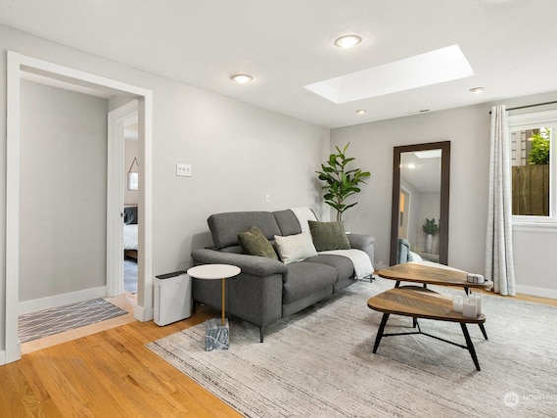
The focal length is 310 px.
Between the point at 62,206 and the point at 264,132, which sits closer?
the point at 62,206

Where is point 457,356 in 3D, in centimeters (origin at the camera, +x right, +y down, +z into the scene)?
(129, 106, 228)

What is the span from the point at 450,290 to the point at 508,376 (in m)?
2.07

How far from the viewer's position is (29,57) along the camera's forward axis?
2162 millimetres

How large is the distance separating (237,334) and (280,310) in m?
0.42

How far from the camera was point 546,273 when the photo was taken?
3.73 m

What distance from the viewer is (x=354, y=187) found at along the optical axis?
5.02 metres

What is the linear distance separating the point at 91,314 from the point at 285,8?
318cm

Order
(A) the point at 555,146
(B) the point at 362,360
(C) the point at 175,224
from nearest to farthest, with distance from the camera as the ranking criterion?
(B) the point at 362,360 < (C) the point at 175,224 < (A) the point at 555,146

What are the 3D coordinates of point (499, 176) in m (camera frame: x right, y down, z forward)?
(2.63, -0.39, 3.80)

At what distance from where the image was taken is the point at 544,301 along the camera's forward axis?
140 inches

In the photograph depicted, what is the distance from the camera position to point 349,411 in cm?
168

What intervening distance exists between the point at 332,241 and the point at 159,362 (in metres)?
2.44

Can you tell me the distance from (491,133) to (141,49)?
3957mm

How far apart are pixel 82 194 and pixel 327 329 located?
9.81 feet

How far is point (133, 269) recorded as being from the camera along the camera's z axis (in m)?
4.94

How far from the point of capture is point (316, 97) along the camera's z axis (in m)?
3.73

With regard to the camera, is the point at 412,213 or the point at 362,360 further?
the point at 412,213

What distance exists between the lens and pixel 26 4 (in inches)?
72.7

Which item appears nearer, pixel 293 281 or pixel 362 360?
pixel 362 360

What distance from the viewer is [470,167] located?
4.14 meters

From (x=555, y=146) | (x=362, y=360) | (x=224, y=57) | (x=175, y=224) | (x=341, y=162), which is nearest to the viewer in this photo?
(x=362, y=360)

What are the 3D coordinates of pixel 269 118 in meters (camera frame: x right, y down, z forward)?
(-0.12, -1.23, 4.24)
